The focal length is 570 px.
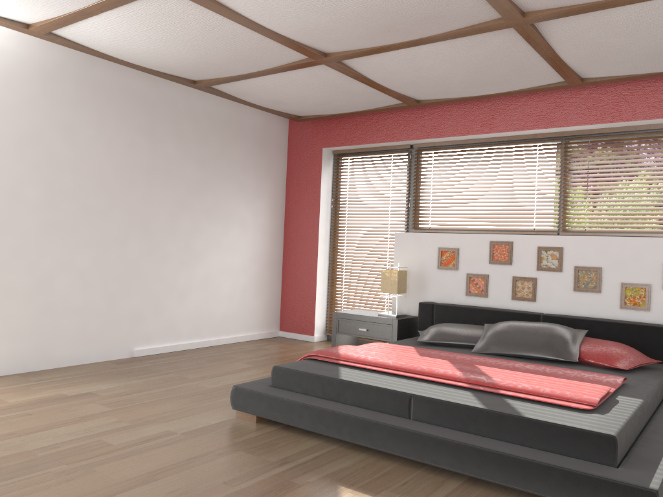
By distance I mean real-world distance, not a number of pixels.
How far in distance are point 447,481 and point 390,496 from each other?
32cm

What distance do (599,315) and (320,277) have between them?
2855mm

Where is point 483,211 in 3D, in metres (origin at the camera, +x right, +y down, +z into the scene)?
(1.42, -0.35, 5.38)

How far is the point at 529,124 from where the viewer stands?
491 cm

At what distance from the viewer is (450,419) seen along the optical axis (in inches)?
106

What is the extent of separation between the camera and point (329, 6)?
311 cm

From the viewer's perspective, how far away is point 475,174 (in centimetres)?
543

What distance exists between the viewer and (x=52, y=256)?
4.36 meters

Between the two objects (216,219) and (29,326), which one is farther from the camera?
(216,219)

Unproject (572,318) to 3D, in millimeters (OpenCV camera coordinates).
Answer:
(1843, 532, 4388)

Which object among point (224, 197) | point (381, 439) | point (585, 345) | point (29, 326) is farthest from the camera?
point (224, 197)

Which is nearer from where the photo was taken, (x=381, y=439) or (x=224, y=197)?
(x=381, y=439)

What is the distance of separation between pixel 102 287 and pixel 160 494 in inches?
110

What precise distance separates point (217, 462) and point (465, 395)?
4.04 ft

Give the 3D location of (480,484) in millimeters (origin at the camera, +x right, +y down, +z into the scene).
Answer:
(656, 1038, 2524)

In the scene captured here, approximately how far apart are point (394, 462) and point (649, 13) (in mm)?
2713

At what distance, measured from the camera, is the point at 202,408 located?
3.50 metres

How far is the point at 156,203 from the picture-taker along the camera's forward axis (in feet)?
16.7

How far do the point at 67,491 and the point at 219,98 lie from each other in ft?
13.7

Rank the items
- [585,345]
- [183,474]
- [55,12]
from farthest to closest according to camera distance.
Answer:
[585,345] > [55,12] > [183,474]

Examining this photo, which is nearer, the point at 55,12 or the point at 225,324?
the point at 55,12

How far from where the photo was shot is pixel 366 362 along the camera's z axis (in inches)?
134

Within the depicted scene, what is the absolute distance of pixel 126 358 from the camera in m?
4.91
